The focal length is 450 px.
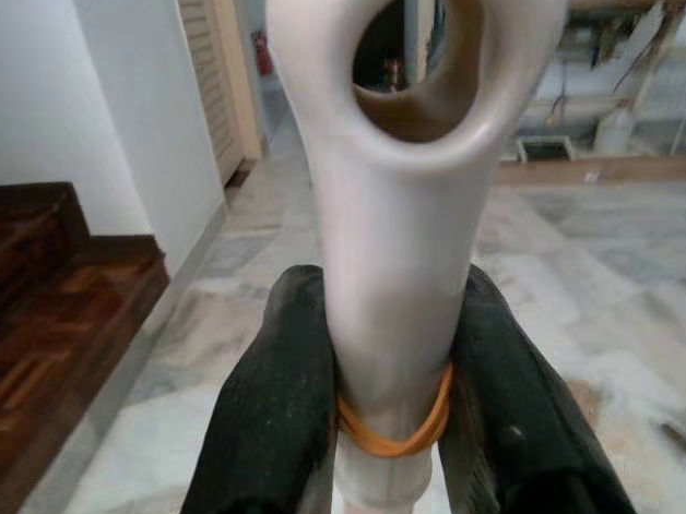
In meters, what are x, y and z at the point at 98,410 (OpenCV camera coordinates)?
(-0.511, 0.322, 0.936)

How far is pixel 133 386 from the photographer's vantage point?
105.5cm

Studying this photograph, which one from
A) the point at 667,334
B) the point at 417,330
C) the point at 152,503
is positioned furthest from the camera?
the point at 667,334

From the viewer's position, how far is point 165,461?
2.922 ft

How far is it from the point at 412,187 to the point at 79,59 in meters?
1.151

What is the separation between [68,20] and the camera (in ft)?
3.054

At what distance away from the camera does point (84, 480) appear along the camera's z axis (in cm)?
87.2

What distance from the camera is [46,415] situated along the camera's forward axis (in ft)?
2.688

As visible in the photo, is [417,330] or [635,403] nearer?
[417,330]

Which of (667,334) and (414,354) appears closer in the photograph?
(414,354)

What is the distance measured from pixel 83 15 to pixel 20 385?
77.2 centimetres

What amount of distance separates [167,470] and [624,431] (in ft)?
2.982

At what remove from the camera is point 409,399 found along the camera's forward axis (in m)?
0.070

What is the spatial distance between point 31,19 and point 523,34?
3.917 feet

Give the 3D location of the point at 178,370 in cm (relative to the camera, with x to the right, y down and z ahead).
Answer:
(-40.0, 27.6, 109.0)

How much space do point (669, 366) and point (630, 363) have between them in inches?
3.18

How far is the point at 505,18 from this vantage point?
0.218 ft

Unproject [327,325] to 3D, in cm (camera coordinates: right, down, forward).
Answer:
(-0.2, 1.1, 7.1)

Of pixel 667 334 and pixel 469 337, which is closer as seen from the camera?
pixel 469 337

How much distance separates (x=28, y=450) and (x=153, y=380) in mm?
303

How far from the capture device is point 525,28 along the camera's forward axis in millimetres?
68

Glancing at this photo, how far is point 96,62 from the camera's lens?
999 mm

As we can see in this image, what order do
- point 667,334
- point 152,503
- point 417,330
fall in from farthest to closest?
point 667,334 → point 152,503 → point 417,330
